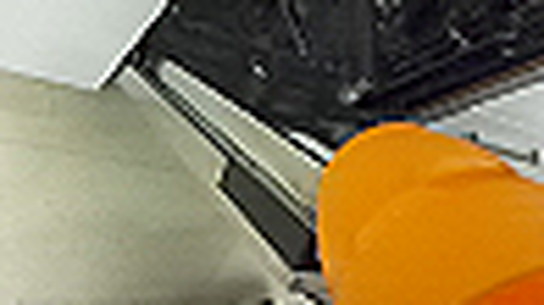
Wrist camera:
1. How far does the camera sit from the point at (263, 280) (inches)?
That's 44.8 in.
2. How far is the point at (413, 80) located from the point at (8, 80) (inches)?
31.6 in or so.
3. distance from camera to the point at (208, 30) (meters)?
The point at (208, 30) sits about 1.010 m away.
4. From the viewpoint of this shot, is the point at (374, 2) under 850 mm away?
No
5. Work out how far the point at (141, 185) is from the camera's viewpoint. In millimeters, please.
It's 1022 mm away.
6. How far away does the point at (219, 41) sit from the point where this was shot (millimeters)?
The point at (219, 41) sits about 1019 mm away.
